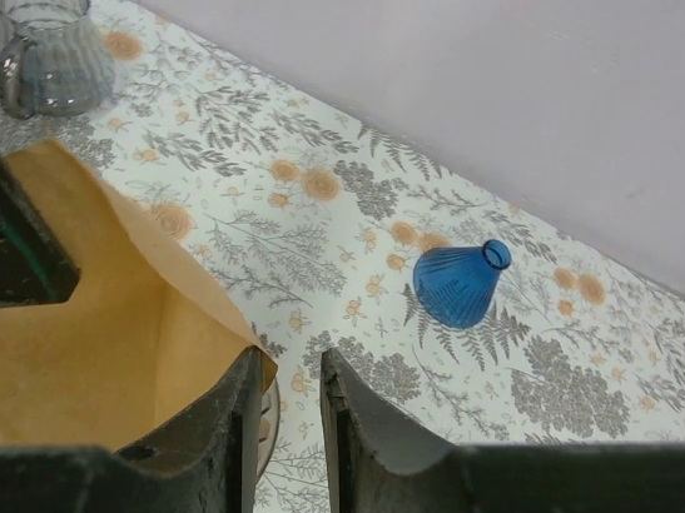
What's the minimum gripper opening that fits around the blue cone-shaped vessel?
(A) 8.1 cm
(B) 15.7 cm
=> A
